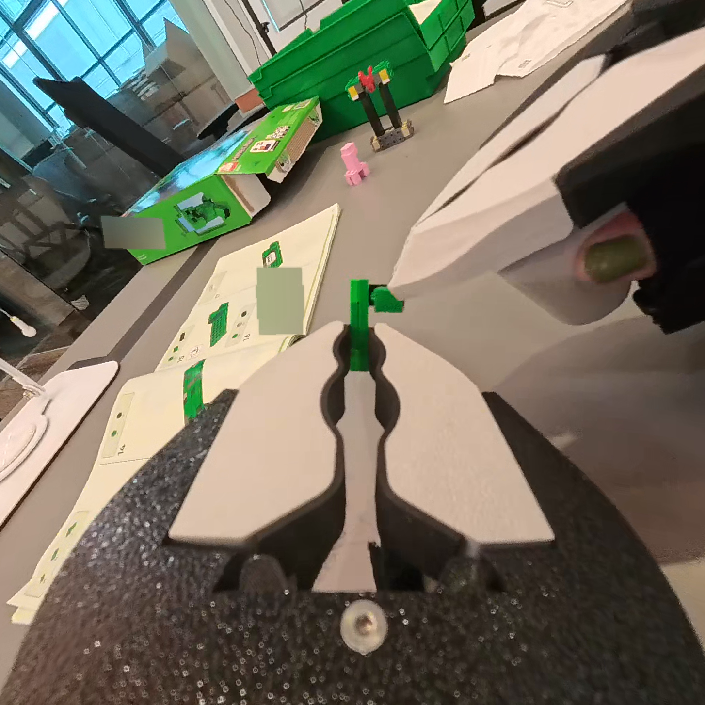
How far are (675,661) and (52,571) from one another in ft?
1.10

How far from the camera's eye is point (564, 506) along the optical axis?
0.07 metres

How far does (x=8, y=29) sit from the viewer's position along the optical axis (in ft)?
13.32

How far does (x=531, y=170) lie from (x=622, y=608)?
91mm

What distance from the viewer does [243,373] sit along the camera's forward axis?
28.4cm

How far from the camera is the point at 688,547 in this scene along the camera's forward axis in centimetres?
12.2

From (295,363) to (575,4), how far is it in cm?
60.1

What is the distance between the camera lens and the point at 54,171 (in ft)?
10.94

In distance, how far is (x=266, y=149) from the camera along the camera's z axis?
0.51 meters

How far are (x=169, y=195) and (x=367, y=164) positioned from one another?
284 millimetres

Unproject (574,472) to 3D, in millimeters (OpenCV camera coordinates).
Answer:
(43, 23, 74)

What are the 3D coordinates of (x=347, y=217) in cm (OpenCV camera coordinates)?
(-0.5, -14.4, 41.4)

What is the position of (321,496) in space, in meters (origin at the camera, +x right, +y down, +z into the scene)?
(-0.005, 0.026, 0.070)

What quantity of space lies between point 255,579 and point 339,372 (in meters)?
0.05

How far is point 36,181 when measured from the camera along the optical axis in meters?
3.29

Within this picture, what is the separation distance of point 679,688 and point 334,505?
0.167 ft

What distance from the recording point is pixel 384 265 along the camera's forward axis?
31.6 cm

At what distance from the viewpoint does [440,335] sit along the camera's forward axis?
0.774 ft
